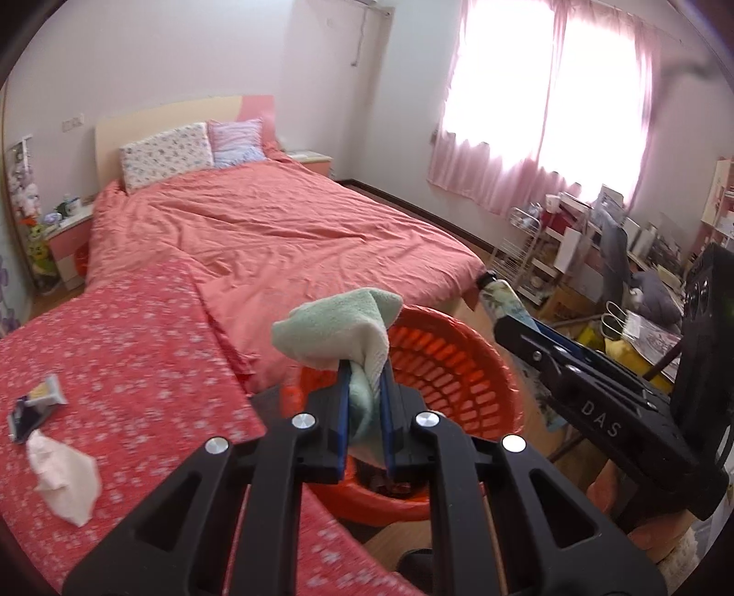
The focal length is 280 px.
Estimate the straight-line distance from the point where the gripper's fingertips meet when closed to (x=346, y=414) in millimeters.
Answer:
49

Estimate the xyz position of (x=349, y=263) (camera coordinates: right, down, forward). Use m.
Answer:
(-0.047, -0.116, 0.864)

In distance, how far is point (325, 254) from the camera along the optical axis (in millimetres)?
903

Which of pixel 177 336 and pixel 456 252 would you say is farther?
pixel 456 252

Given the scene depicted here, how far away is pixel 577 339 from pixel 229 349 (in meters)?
1.78

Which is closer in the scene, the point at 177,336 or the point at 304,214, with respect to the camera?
the point at 177,336

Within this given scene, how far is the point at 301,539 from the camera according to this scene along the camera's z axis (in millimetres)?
147

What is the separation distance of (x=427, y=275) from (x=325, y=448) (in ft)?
2.83

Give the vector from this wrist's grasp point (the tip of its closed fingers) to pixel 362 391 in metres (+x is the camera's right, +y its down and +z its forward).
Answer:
(0.000, -0.002, -0.030)

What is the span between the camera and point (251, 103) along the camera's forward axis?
1.66 meters

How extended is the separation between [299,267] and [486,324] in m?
1.10

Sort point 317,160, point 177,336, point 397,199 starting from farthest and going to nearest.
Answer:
point 397,199, point 317,160, point 177,336

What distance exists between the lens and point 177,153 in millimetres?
1345

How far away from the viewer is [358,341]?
0.373 feet

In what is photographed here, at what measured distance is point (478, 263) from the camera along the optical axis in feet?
3.58

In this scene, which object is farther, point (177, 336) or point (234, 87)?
point (234, 87)

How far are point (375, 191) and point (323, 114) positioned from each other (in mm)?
985

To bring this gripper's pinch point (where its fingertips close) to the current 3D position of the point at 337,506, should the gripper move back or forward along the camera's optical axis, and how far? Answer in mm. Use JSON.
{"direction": "forward", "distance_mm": 65}

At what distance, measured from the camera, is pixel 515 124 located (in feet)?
5.11

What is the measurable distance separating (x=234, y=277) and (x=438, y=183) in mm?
2050

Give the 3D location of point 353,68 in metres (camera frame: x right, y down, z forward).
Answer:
(-0.108, -2.276, 2.060)

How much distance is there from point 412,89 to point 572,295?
2183 millimetres

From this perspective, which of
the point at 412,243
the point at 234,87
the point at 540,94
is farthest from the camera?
the point at 234,87

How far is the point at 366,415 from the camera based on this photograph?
9.7 centimetres

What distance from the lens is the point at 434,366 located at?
40.5cm

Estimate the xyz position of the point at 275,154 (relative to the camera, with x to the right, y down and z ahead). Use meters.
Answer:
(-0.668, -1.105, 1.853)

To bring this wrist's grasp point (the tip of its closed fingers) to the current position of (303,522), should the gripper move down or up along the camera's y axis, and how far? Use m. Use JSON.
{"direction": "down", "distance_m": 0.129}
